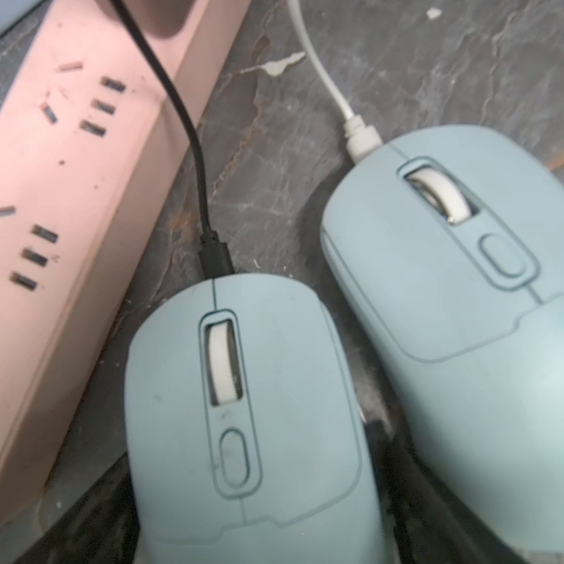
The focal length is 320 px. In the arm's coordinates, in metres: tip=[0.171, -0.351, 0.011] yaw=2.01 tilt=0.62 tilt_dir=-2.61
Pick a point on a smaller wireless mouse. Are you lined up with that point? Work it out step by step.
Smaller wireless mouse: at (240, 408)
Spot straight below the gripper: (264, 461)
Gap right in the picture: about -0.003 m
Gap up in the picture: about 0.021 m
Picture right, in the arm's axes = (cos(yaw), sin(yaw)) = (cos(2.01), sin(2.01)) = (-0.425, 0.905)
Picture up, in the arm's axes = (-sin(yaw), cos(yaw)) = (-0.905, -0.425)
Move = gap right * picture right + gap up * picture up = -0.003 * (-0.425, 0.905) + 0.021 * (-0.905, -0.425) = (-0.018, -0.012) m
New position = tip + move = (0.171, -0.351) + (-0.018, -0.012) = (0.153, -0.363) m
Length of the move = sqrt((-0.018)^2 + (-0.012)^2) = 0.022 m
Lined up (within 0.02 m)? 0.022 >= 0.02, so no
